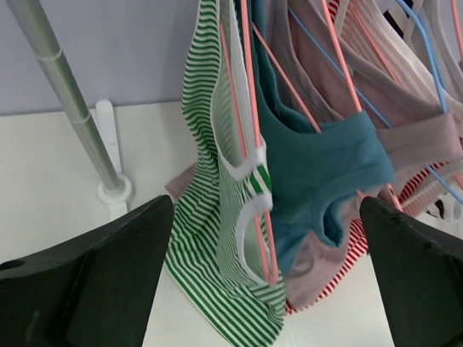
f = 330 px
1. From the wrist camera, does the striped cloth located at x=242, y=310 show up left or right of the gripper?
left
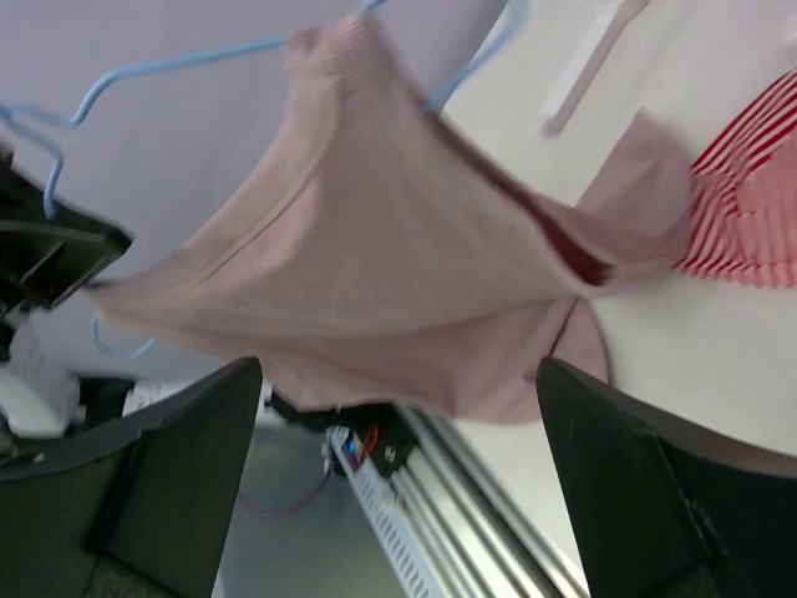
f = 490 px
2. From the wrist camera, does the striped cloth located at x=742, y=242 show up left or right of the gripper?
right
